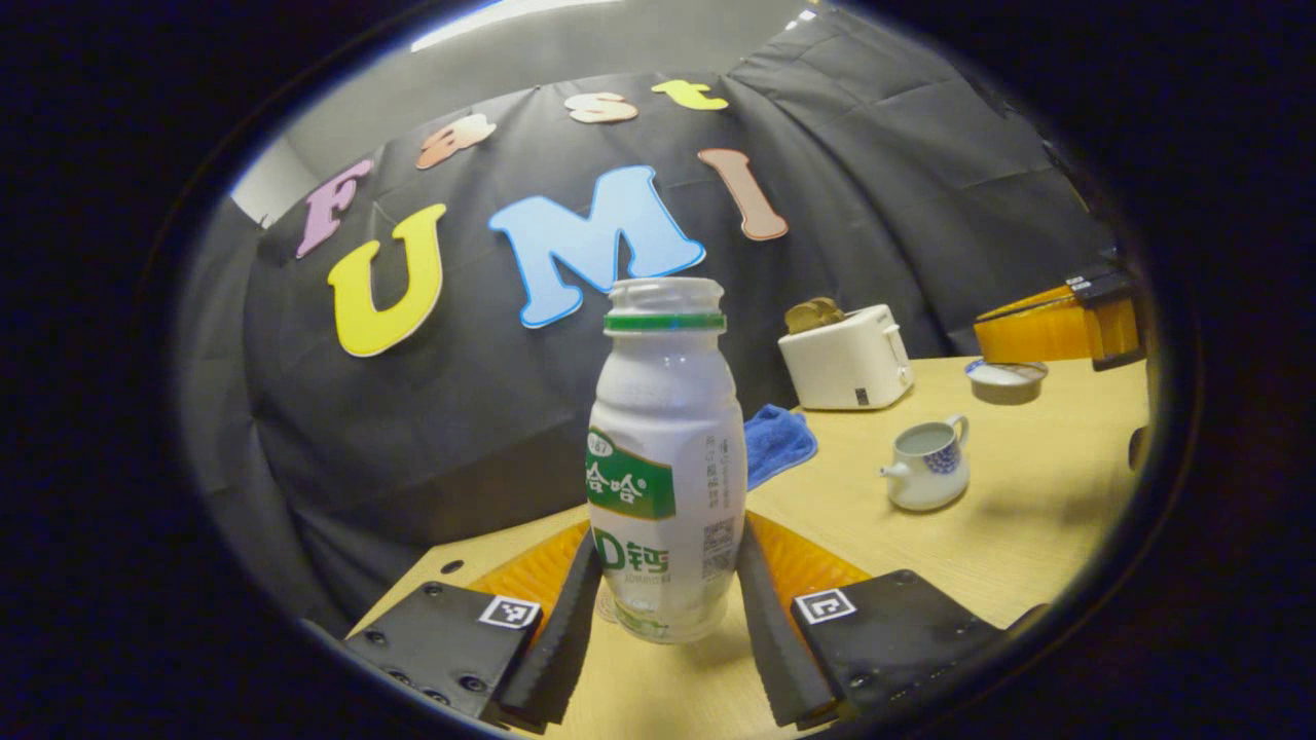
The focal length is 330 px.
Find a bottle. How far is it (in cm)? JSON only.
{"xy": [665, 461], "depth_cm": 8.8}
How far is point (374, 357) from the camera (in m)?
0.49
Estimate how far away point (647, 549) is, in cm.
9.3
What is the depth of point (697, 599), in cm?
10.0
